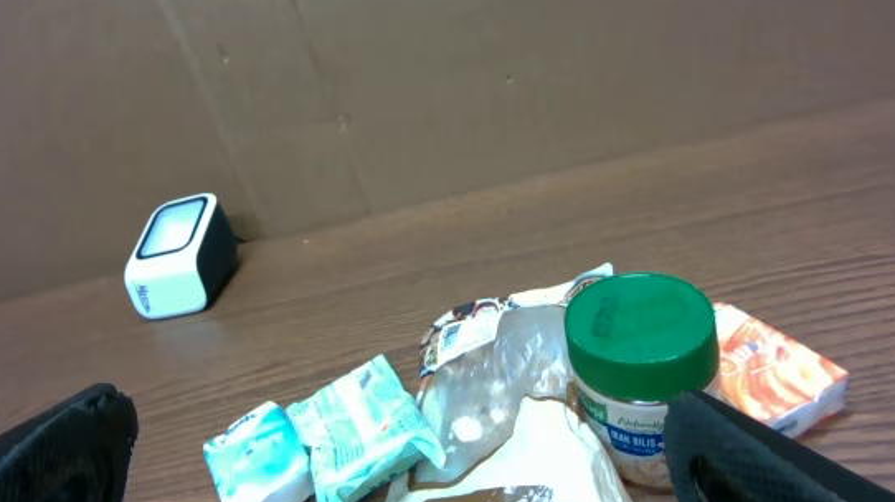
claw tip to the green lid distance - 7 inches
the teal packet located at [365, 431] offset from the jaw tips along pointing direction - 6 inches
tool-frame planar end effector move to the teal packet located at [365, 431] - 1 inch to the left, 7 inches down
